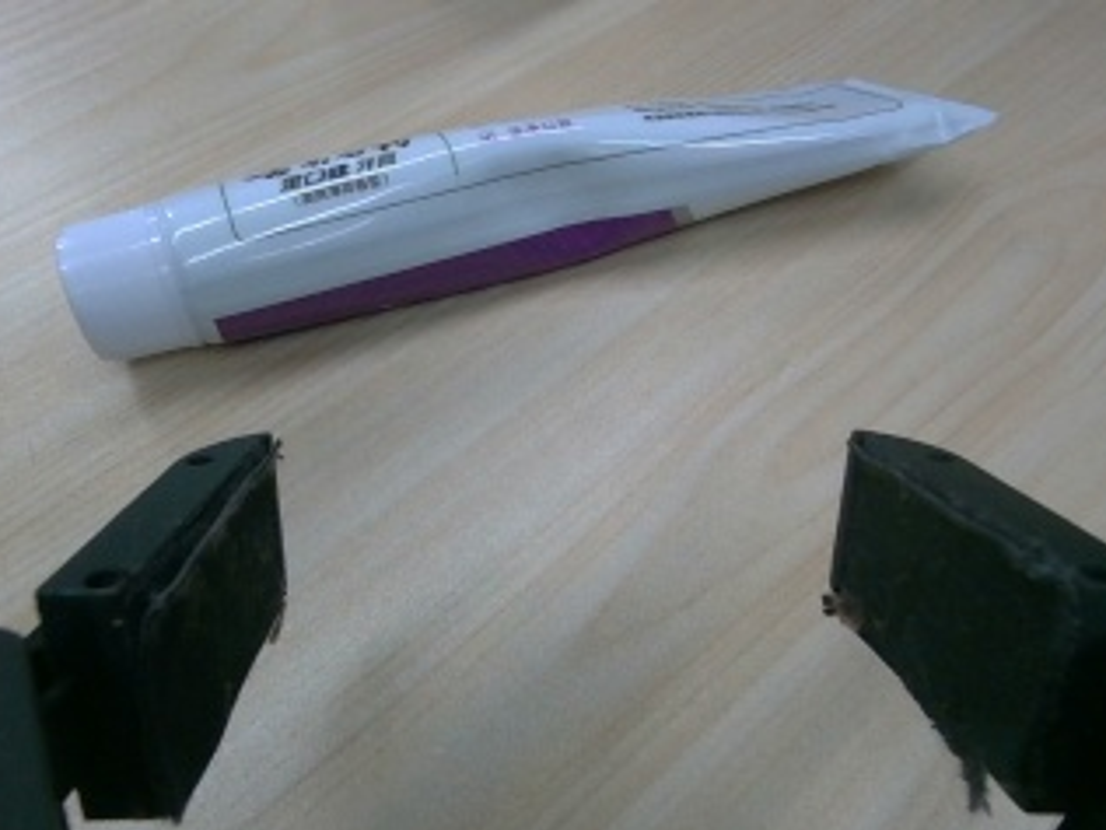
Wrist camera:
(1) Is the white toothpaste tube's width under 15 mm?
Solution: No.
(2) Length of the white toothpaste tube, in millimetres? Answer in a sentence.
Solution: I'd say 189 mm.
